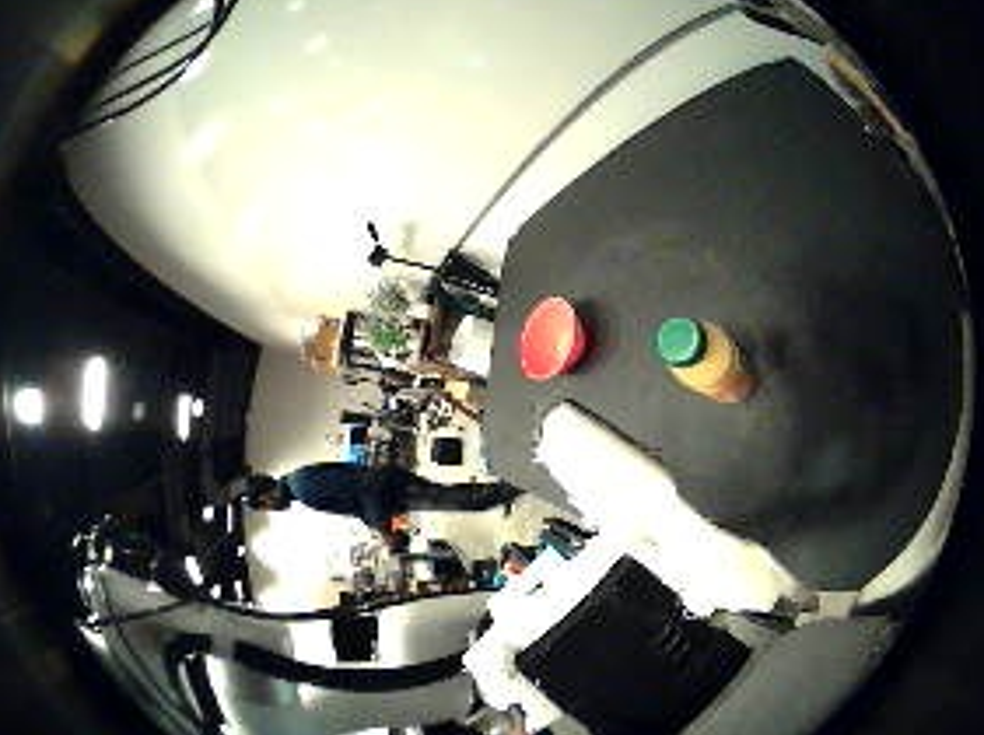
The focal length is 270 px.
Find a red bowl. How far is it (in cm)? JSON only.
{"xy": [555, 337], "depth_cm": 64.5}
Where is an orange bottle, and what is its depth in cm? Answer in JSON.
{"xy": [705, 362], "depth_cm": 19.3}
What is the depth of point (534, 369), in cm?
61.9
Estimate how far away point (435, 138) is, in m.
0.65
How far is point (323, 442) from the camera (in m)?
5.10
